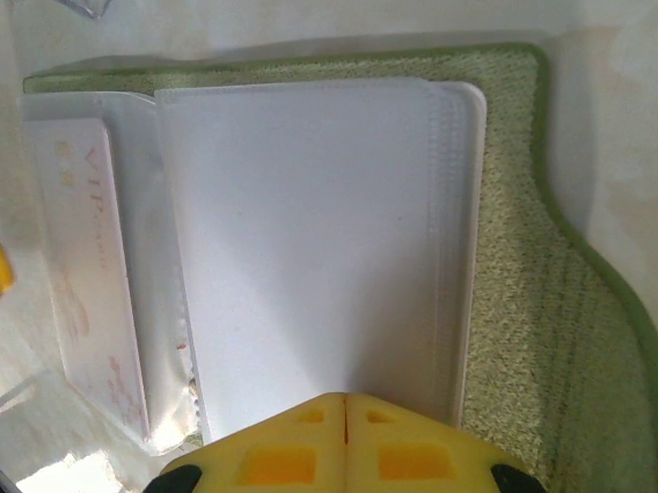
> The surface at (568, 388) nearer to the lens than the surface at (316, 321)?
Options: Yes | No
Yes
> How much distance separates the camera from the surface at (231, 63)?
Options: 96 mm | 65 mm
96 mm
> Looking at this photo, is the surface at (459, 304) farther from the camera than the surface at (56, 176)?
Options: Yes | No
No
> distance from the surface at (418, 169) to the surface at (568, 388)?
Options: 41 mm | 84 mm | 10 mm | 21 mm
41 mm
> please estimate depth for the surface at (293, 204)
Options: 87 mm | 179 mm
87 mm
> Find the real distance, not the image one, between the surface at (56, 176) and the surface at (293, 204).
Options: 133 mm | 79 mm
79 mm
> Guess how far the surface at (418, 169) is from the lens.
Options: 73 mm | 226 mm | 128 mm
73 mm
